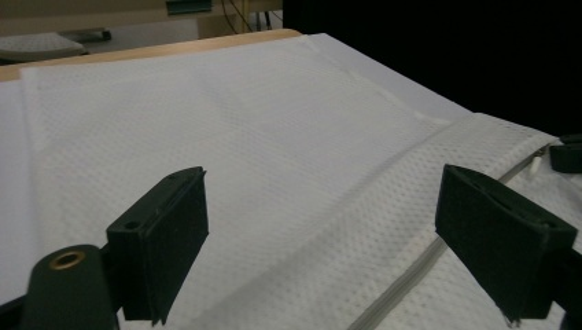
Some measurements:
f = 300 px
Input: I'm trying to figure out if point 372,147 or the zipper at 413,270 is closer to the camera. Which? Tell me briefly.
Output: the zipper at 413,270
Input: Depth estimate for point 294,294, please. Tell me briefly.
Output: About 18.2 cm from the camera.
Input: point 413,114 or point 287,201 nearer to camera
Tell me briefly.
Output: I'd say point 287,201.
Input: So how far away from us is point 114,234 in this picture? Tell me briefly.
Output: That's 6.4 cm.
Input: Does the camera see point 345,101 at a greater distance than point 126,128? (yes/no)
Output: Yes.
